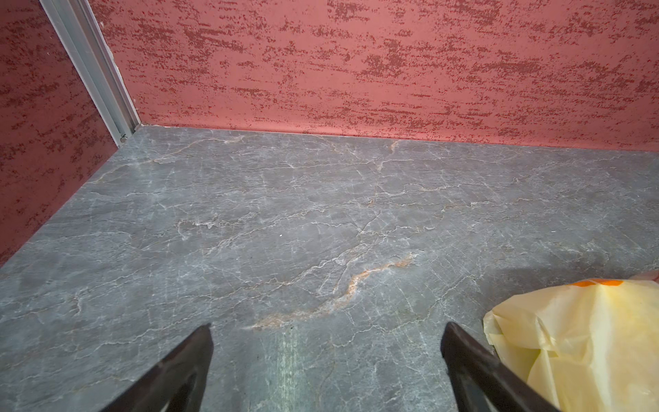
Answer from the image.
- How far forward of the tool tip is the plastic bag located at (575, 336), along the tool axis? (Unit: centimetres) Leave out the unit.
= 3.2
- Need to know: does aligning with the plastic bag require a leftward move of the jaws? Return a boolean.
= False
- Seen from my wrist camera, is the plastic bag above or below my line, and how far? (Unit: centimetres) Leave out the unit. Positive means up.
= -4.8
